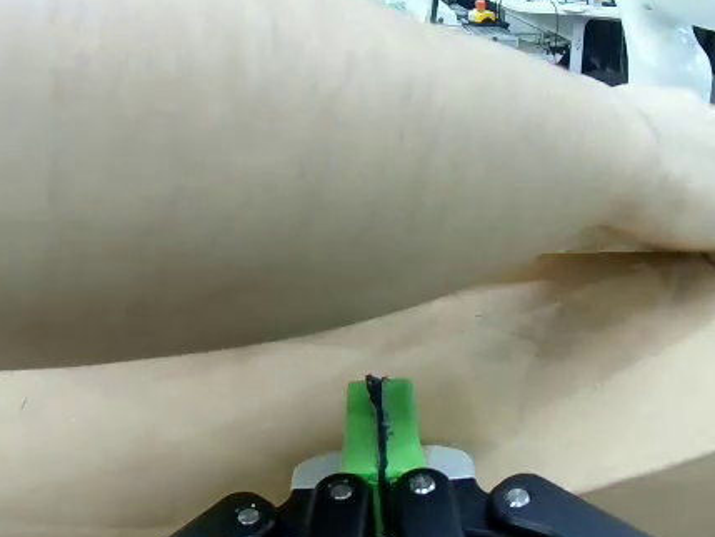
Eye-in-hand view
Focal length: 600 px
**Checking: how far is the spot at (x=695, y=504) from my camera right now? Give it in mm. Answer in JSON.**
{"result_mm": 167}

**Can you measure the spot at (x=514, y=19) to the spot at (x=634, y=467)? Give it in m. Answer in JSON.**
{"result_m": 2.273}

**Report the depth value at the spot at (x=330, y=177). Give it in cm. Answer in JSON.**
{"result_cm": 10.4}

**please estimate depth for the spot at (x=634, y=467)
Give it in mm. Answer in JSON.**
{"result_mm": 149}

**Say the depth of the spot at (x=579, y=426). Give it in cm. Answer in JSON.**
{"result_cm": 16.3}

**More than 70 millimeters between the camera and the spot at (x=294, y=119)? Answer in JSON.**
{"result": true}

